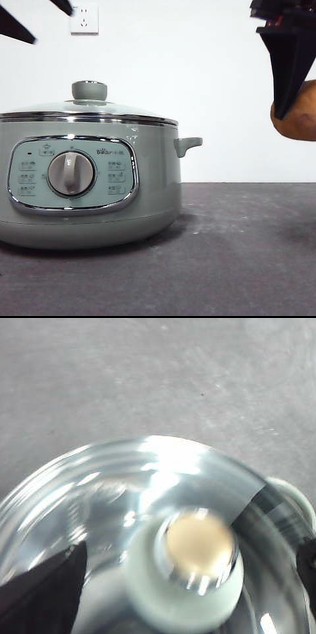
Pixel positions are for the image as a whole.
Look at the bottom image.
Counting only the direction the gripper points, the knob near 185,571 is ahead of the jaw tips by 5.5 centimetres.
